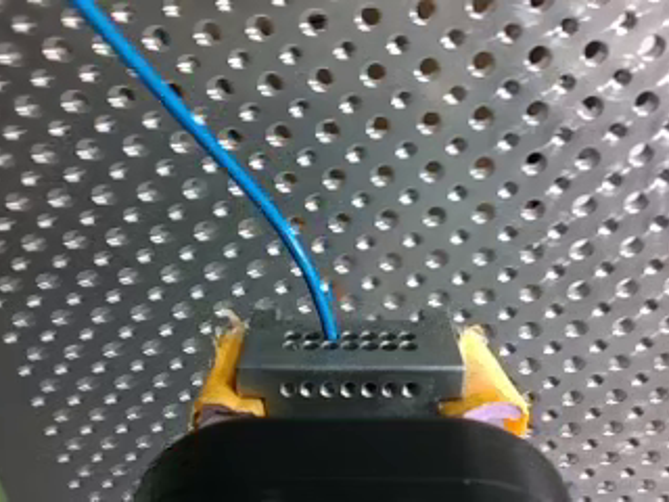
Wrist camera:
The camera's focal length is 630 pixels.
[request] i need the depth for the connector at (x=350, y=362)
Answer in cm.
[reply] Around 11.9 centimeters
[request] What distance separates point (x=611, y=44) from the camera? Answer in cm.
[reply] Around 23.0 centimeters
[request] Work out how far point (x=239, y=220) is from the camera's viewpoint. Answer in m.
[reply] Around 0.274 meters
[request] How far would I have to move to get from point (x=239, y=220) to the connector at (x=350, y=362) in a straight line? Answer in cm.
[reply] Around 16.4 centimeters
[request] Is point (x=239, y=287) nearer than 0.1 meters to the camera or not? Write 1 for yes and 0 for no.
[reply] 0
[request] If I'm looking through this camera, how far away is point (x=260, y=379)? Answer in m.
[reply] Around 0.120 meters
